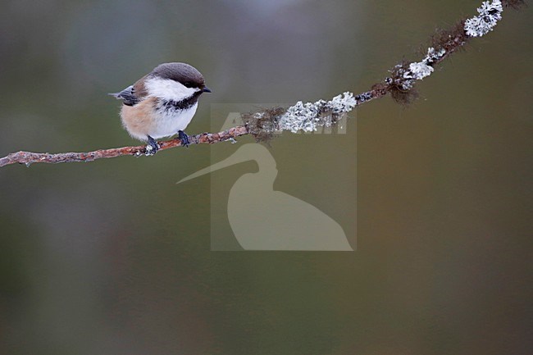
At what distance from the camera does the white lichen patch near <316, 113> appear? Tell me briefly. Looks like 24.1 inches.
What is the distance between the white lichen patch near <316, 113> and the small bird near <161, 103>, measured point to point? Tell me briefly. Roughly 7.3 inches.
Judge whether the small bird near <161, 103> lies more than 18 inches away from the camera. Yes
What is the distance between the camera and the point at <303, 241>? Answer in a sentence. It's about 38.6 inches away.
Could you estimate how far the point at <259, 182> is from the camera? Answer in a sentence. The point at <259, 182> sits about 40.4 inches away.
